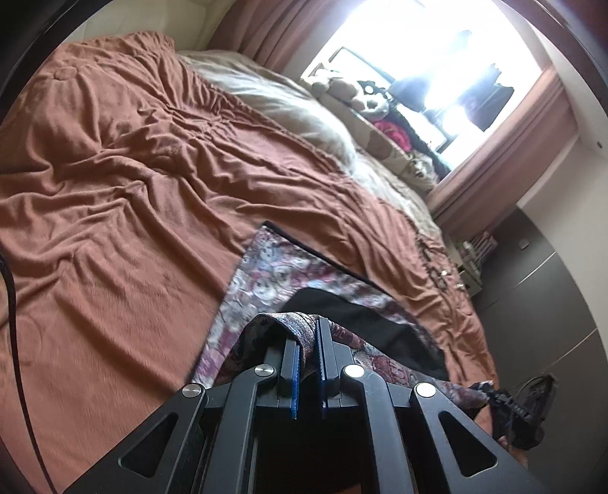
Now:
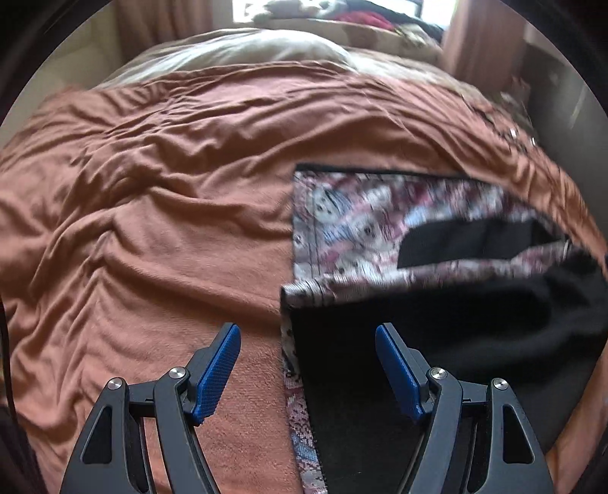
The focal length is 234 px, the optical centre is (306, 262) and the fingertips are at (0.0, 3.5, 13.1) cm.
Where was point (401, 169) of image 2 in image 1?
[324, 255]
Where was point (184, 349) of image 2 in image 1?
[162, 273]
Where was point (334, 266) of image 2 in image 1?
[256, 280]
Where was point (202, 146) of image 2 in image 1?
[223, 175]
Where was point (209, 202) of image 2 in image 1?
[210, 210]
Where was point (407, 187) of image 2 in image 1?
[320, 266]
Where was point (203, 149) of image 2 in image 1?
[222, 177]
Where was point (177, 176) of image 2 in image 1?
[200, 182]
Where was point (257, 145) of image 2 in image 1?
[252, 196]
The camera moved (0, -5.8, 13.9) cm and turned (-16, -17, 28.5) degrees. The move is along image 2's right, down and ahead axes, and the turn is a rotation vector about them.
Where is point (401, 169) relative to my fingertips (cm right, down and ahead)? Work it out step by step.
Match in image 1: (324, 255)
Lens distortion: too large to triangulate
Depth ≈ 23.8 cm
Right of the camera ≈ 10.9 cm
Down from the camera ≈ -10.6 cm
Offset = (right, down, depth) - fingertips = (10.9, -10.6, 23.8) - (0.0, 3.5, 13.1) = (10.9, -14.1, 10.7) cm
Between the fingers? no
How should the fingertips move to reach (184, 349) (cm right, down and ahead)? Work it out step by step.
Match in image 1: (162, 273)
Lens distortion: large, but it has little effect on this depth
Corrected for the turn = (162, 273) rotated by (16, 17, -28.5) degrees = (248, 256)
Shift in y = 256 - 349 = -93 px
Pixels from centre = 256 - 262 = -6 px
Depth = (focal length · move down - pixels from centre · move ahead) / shift = (234 · (-5.8) - (-6) · 13.9) / (-93) = (-1357.2 - (-83.4)) / (-93) = -1273.8 / (-93) = 13.7 cm
Right of the camera ≈ -8.3 cm
Down from the camera ≈ 6.0 cm
Offset = (right, down, depth) - fingertips = (-8.3, 6.0, 13.7) - (0.0, 3.5, 13.1) = (-8.3, 2.5, 0.6) cm
Between the fingers? no
